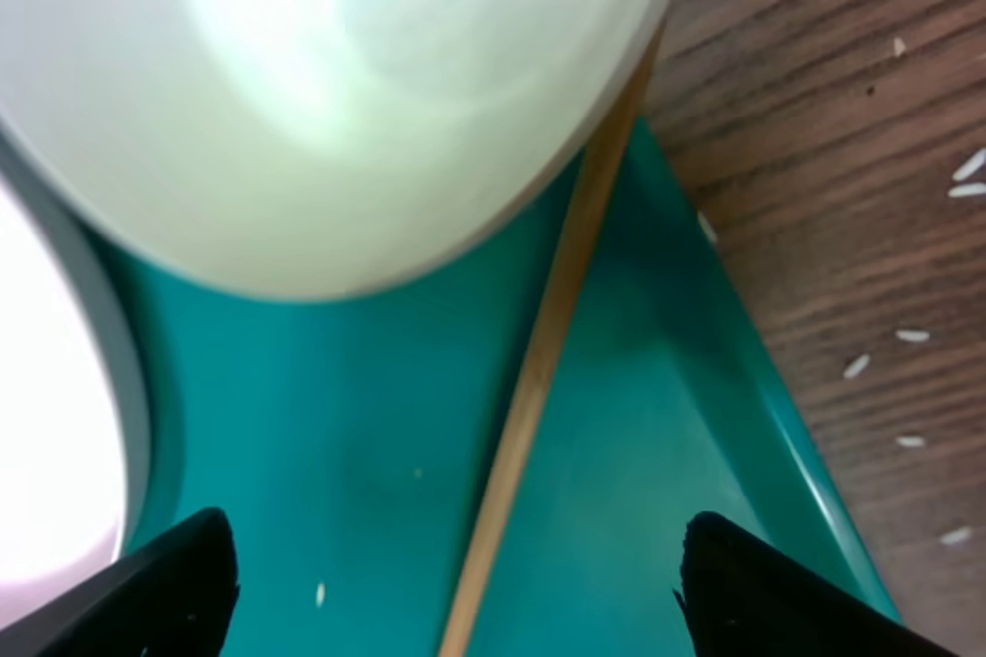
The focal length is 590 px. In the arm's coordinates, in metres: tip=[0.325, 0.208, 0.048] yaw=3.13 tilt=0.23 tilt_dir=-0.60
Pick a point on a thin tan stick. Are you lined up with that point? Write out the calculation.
Thin tan stick: at (605, 148)
Spot straight below the gripper: (496, 410)
Gap right in the picture ≈ 0.020 m
Gap up in the picture ≈ 0.061 m
Picture right, in the arm's axes = (cos(yaw), sin(yaw)) = (cos(3.13), sin(3.13)) = (-1.000, 0.012)
Picture up, in the arm's axes = (-sin(yaw), cos(yaw)) = (-0.012, -1.000)
Move = gap right × picture right + gap up × picture up = 0.020 × (-1.000, 0.012) + 0.061 × (-0.012, -1.000) = (-0.021, -0.061) m
Target = tip + move = (0.325, 0.208) + (-0.021, -0.061) = (0.304, 0.147) m
Length of the move = √((-0.021)² + (-0.061)²) = 0.065 m
Lined up (within 0.02 m)? 0.065 ≥ 0.02, so no
